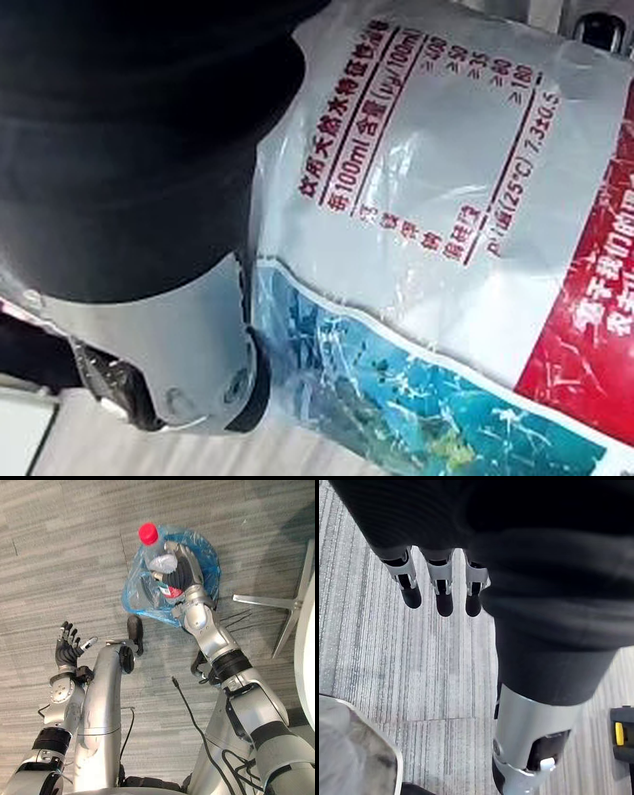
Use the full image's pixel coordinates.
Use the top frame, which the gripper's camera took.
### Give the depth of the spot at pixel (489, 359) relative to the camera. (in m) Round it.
The depth is 0.08 metres.

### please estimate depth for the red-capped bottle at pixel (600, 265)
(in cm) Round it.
Around 8 centimetres.

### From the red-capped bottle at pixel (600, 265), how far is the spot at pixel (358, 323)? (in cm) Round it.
Straight line: 4 centimetres.

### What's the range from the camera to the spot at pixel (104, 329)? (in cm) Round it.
About 8 centimetres.

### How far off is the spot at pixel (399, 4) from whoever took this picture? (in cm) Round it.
That's 8 centimetres.

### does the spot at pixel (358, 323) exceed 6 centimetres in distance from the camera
yes

